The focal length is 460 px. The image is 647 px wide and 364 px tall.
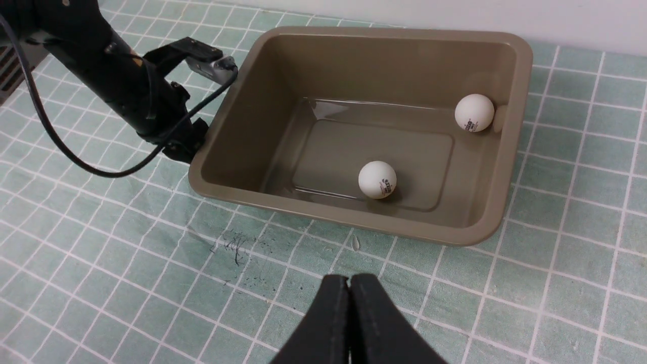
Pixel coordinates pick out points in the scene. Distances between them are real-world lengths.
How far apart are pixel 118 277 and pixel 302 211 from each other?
29.0cm

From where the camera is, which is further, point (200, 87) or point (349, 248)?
point (200, 87)

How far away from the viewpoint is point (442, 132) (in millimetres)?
533

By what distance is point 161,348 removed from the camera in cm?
49.6

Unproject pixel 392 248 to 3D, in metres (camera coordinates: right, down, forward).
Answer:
(0.062, 0.061, 0.478)

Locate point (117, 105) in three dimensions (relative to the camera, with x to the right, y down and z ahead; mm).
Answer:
(-211, -83, 451)

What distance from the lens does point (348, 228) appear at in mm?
504

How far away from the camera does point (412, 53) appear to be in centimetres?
49.8

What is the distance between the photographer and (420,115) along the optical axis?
21.84 inches

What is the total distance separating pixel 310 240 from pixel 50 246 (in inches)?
14.62

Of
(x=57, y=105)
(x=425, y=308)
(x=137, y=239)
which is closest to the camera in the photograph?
(x=425, y=308)

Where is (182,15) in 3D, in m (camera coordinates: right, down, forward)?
(-0.267, -0.310, 0.817)

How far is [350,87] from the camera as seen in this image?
57.7 centimetres

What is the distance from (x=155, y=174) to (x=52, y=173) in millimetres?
186

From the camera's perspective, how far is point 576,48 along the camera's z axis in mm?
545

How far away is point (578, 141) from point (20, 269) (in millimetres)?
702

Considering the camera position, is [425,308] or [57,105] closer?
[425,308]

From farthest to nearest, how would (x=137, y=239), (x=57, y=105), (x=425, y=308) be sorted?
(x=57, y=105)
(x=137, y=239)
(x=425, y=308)

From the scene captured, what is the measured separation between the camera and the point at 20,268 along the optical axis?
61.3cm

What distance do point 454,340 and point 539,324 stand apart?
0.074 m

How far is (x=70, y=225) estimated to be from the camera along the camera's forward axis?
0.631 m

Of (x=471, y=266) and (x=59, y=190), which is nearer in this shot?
(x=471, y=266)

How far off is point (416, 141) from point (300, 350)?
47.8 centimetres
